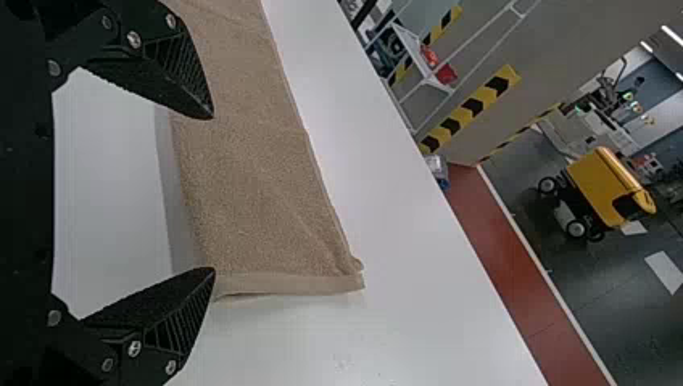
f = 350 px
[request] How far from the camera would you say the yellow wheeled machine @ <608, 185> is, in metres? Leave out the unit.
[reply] 3.393
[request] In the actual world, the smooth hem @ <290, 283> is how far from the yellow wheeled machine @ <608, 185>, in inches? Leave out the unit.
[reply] 159.2
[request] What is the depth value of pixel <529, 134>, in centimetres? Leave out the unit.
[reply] 522.9
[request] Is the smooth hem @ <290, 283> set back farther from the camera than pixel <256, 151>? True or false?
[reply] False.
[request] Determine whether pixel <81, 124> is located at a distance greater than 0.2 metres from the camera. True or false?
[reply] True.
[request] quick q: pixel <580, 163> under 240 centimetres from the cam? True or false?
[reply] False.
